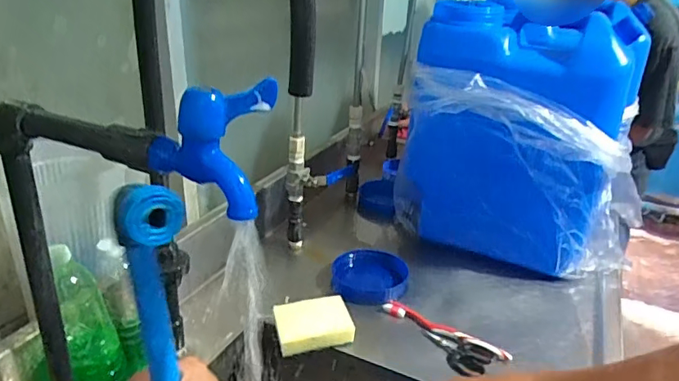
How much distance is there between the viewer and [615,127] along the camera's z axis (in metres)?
0.767

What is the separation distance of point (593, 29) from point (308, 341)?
2.002 feet

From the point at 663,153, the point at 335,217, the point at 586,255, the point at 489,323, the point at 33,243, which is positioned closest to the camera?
the point at 33,243

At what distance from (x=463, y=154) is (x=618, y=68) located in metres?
0.250

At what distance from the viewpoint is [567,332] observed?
74.7 centimetres

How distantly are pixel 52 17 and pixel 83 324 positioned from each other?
1.279 ft

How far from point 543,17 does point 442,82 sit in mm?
734

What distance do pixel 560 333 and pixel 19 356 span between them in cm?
69.5

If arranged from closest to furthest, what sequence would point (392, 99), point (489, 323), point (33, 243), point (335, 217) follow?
point (33, 243)
point (489, 323)
point (335, 217)
point (392, 99)

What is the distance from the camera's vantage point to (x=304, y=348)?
26.41 inches

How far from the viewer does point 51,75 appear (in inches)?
26.39

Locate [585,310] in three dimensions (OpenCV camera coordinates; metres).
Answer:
(0.387, 0.189, 0.802)

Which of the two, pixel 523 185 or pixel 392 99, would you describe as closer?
pixel 523 185

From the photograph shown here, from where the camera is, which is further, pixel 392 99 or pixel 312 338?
pixel 392 99

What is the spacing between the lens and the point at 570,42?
3.021 ft

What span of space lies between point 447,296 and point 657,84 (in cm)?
86.6

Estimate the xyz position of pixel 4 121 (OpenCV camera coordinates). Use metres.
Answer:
(-0.259, -0.054, 0.394)

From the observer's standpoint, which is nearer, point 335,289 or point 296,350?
point 296,350

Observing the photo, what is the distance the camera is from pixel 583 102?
0.737 metres

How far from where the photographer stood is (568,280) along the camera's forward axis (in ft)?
2.812

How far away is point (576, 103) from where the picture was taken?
73.6 cm

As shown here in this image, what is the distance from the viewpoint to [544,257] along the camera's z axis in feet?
2.774

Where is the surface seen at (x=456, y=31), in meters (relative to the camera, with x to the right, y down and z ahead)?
(0.181, -0.246, 0.786)
